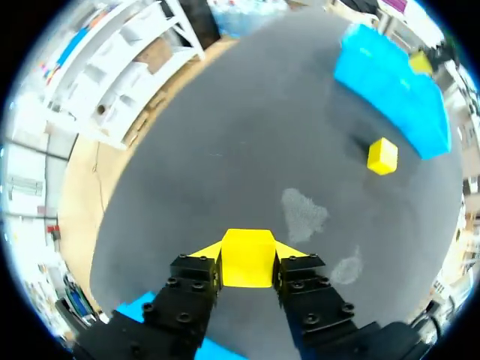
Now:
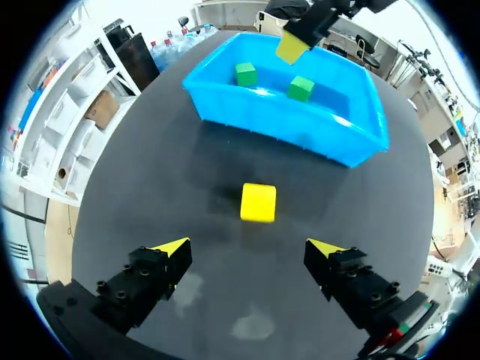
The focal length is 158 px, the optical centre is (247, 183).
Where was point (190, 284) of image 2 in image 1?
[316, 220]
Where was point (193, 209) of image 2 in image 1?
[332, 147]
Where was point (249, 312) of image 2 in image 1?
[354, 254]
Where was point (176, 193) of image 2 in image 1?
[316, 128]
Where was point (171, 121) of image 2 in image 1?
[300, 67]
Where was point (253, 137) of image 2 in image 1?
[371, 109]
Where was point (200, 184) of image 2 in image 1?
[338, 128]
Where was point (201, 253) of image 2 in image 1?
[334, 188]
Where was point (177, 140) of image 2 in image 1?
[311, 85]
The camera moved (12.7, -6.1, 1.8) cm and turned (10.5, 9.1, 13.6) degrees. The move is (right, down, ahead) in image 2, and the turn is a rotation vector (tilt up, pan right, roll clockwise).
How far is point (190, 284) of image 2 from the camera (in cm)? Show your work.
Same point in image 1: (316, 220)
Lens distortion: too large to triangulate
Estimated depth ≈ 14.5 cm
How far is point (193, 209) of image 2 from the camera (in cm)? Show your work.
Same point in image 1: (332, 147)
Lens distortion: too large to triangulate
Estimated depth ≈ 17.1 cm
